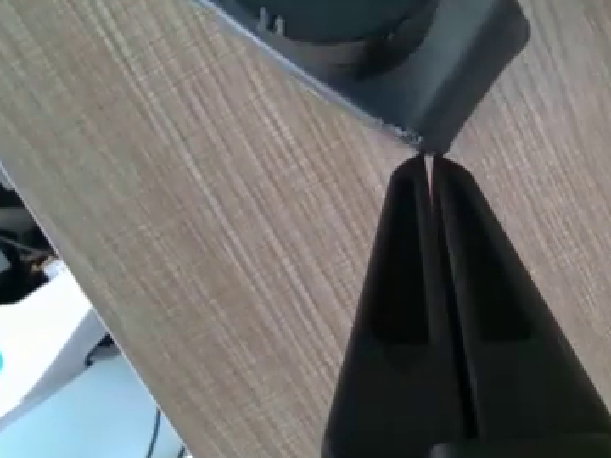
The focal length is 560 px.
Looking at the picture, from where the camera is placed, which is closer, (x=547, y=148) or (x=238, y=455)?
(x=547, y=148)

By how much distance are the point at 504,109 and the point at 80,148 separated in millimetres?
153

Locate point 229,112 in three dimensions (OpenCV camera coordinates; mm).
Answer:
(-26, -41, 201)

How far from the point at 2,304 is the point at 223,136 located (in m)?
0.74

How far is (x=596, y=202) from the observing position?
19.0 cm

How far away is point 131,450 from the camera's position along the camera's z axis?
1.09 metres

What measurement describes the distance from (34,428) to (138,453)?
18.9 centimetres

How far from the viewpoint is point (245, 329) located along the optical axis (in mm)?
219

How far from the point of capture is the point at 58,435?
109.1 cm

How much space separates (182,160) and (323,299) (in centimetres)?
7.2

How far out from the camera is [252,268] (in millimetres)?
213

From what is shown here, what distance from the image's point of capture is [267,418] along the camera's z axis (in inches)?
8.91

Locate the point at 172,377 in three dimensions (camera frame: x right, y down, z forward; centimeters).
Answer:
(-5.0, 5.7, 22.8)

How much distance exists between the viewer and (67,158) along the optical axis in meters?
0.21

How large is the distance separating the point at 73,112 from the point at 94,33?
2.9cm

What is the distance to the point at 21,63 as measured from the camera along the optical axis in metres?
0.21

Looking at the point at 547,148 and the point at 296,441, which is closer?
the point at 547,148

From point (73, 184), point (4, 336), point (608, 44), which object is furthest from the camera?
point (4, 336)

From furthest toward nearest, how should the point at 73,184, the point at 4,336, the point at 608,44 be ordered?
the point at 4,336, the point at 73,184, the point at 608,44

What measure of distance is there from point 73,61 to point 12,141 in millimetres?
37

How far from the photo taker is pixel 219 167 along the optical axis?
0.676 feet

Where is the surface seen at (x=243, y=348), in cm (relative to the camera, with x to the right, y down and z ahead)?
(-2.3, 4.6, 22.1)
